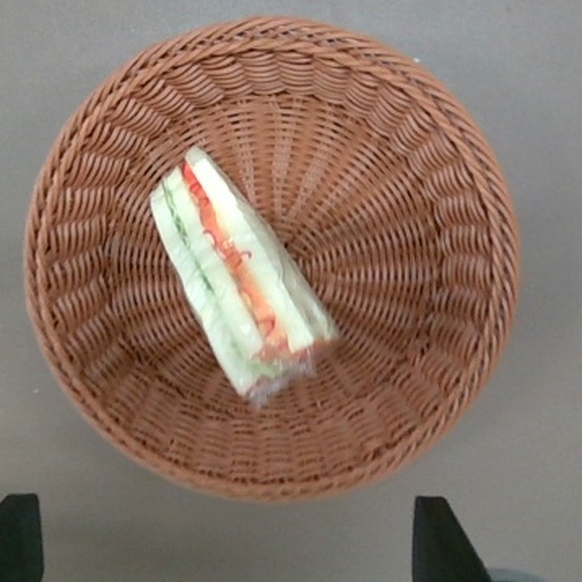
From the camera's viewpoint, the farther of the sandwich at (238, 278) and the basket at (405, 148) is the basket.
